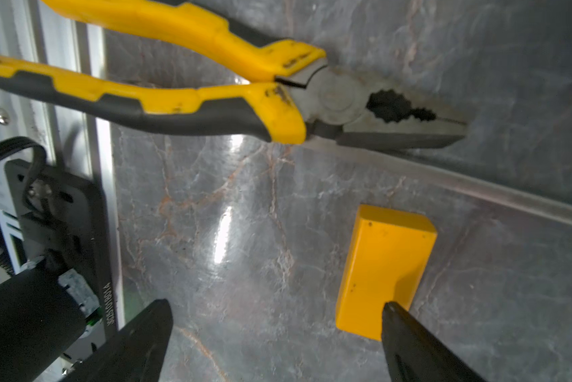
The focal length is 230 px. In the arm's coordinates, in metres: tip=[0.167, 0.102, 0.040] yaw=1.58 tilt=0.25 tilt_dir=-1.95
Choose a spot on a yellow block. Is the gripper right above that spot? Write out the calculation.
Yellow block: at (395, 236)
Where the gripper would land: (287, 258)
Gap right in the picture ≈ 0.046 m
Gap up in the picture ≈ 0.031 m
Picture right, in the arm's axes = (cos(yaw), sin(yaw)) = (cos(1.58), sin(1.58)) = (-0.009, 1.000)
Picture up, in the arm's axes = (-sin(yaw), cos(yaw)) = (-1.000, -0.009)
Move = gap right × picture right + gap up × picture up = 0.046 × (-0.009, 1.000) + 0.031 × (-1.000, -0.009) = (-0.031, 0.046) m
Target = tip + move = (0.167, 0.102) + (-0.031, 0.046) = (0.136, 0.148) m
Distance to move = √((-0.031)² + 0.046²) = 0.055 m
Lined up (within 0.02 m)? 0.055 ≥ 0.02, so no
